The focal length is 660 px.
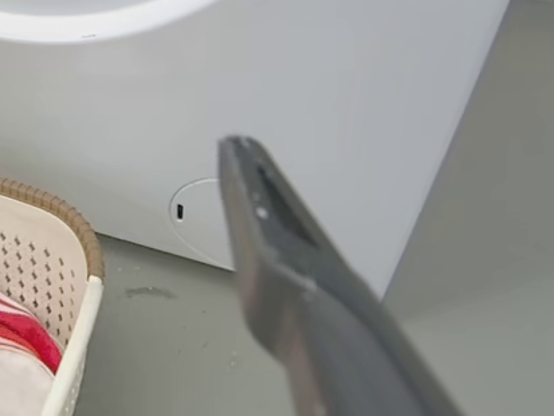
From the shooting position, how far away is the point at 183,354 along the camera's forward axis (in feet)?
1.86

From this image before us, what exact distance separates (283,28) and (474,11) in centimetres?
9.7

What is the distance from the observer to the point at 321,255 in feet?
0.30

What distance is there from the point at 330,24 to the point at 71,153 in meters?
0.24

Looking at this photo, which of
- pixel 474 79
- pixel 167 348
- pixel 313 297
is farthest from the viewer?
pixel 167 348

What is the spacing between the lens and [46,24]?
43.4 cm

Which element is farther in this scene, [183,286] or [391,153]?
[183,286]

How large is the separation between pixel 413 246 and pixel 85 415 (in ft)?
1.10

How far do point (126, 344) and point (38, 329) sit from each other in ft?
0.28

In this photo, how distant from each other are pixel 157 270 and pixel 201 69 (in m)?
0.25

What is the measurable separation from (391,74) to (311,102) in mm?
51

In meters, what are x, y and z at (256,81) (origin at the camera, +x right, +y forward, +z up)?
(-0.012, 0.429, 0.080)

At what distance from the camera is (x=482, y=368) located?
1.998 feet

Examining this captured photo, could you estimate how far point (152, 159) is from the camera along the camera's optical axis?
502 millimetres

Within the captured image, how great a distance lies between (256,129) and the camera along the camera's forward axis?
460mm

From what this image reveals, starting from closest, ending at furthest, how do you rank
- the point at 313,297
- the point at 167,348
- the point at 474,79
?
1. the point at 313,297
2. the point at 474,79
3. the point at 167,348

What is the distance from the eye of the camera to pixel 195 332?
58.4cm

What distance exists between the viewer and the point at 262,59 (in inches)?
16.36

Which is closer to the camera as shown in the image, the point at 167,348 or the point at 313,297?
the point at 313,297

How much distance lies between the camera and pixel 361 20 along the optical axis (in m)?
0.39

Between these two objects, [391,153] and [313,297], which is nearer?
[313,297]

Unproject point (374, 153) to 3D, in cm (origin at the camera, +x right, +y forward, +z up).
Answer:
(6.0, 46.0, 3.6)

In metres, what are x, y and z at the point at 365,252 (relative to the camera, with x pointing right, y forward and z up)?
(0.060, 0.534, -0.031)
